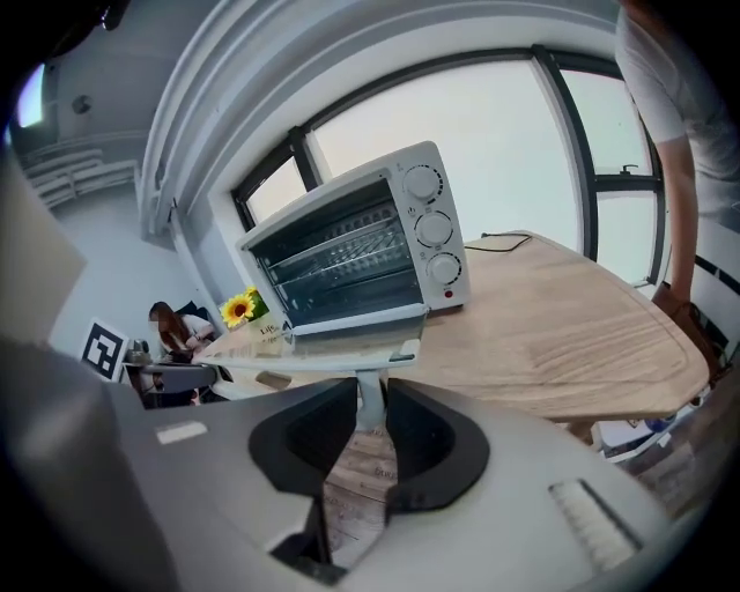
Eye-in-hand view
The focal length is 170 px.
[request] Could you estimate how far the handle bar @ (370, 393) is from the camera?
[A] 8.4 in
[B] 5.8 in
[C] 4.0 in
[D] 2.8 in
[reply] C
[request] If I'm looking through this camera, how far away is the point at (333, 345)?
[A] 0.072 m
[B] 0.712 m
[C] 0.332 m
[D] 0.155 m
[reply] C
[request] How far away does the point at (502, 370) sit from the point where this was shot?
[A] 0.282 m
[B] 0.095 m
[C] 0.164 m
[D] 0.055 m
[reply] C
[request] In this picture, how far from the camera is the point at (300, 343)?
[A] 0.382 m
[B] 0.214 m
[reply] A
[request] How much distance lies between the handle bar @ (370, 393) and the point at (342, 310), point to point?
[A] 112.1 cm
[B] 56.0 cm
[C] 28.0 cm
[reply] C
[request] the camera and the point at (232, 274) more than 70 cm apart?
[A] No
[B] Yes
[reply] B
